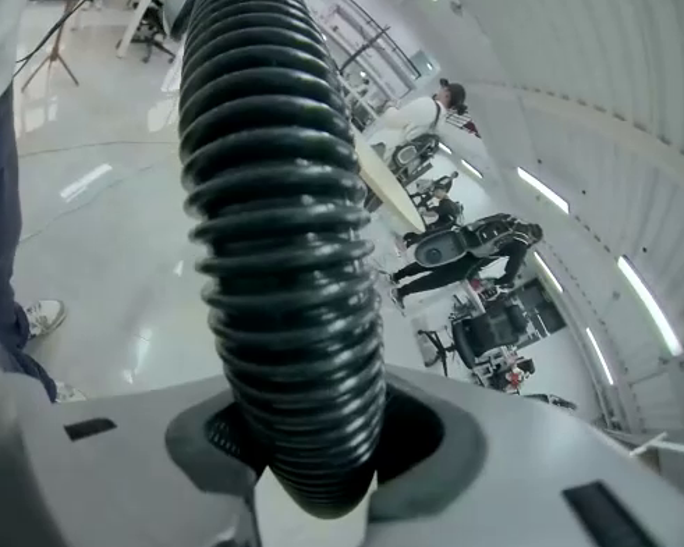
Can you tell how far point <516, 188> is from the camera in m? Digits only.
3.76
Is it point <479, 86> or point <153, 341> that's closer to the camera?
point <153, 341>
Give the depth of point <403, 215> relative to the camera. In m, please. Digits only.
0.76
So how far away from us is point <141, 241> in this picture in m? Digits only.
0.61
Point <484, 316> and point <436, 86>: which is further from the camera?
point <436, 86>
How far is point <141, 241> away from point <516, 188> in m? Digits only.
5.89
